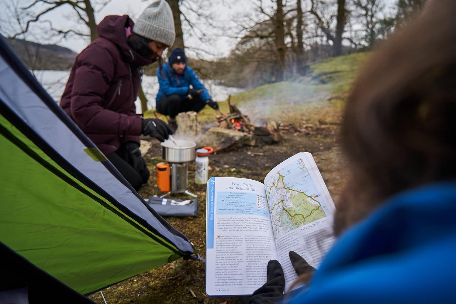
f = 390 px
The camera depth at the book page seen at (300, 211) is 69.3 centimeters.
The open guidebook seen at (266, 226) has a depth from the camera of 72.7 centimeters.
The spot at pixel (15, 232) sits 67.4 centimeters from the camera.
The distance from the open guidebook seen at (266, 226) to the spot at pixel (211, 249) is 11.0 centimeters.
By my estimate, the spot at pixel (211, 249) is 71.1 centimeters from the camera.
